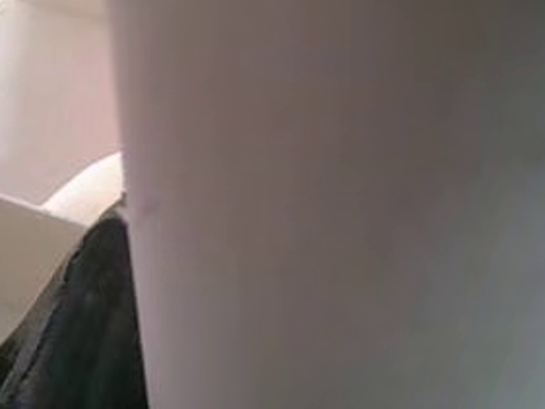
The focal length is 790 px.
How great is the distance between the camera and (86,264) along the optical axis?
70 millimetres

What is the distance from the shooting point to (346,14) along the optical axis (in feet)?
0.152

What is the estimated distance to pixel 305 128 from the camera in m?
0.051

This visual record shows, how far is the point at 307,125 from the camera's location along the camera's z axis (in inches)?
2.01

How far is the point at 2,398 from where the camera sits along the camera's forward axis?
0.062 m

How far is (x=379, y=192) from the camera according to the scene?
5.3 centimetres
